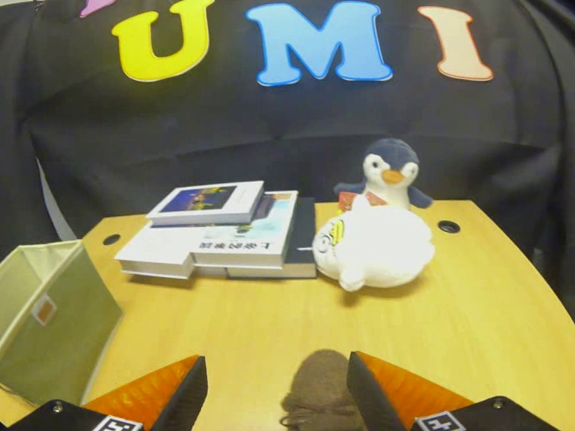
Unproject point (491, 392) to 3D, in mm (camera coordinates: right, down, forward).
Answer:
(271, 245, 222)

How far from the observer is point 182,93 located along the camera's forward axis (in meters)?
0.70

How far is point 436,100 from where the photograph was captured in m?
0.63

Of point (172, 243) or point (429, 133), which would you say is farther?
point (429, 133)

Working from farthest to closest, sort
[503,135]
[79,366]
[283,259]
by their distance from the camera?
[503,135], [283,259], [79,366]

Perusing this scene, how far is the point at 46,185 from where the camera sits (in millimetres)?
831

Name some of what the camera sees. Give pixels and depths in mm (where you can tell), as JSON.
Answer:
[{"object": "pale green fabric storage box", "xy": [30, 321]}, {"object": "light wooden table", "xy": [478, 316], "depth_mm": 340}, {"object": "white plush toy", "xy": [378, 251], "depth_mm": 394}, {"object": "plush penguin", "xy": [390, 174], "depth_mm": 466}]

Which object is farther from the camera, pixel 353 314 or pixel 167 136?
pixel 167 136

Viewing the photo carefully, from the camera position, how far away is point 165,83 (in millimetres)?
679

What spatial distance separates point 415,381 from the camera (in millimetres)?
94

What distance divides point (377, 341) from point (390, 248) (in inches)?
5.98

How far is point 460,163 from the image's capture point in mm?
698

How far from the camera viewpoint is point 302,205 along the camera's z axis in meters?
0.65

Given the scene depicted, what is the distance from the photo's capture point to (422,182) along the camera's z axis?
750 mm

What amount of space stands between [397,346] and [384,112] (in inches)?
24.87

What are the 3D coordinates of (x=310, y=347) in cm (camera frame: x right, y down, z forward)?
(3.1, 19.8, 33.8)

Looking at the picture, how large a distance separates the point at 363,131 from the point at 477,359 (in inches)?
25.56

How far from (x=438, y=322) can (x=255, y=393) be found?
0.28m
